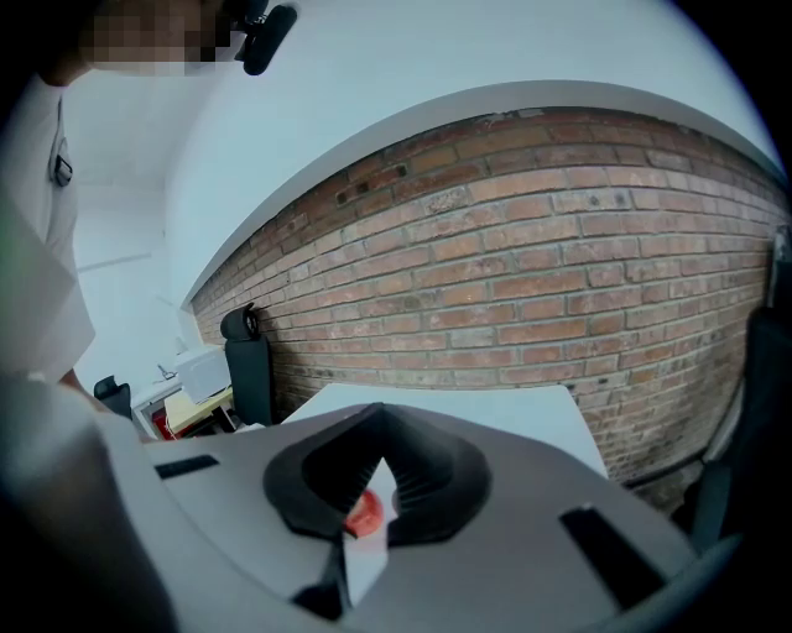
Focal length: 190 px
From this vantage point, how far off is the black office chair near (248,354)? 0.702 m
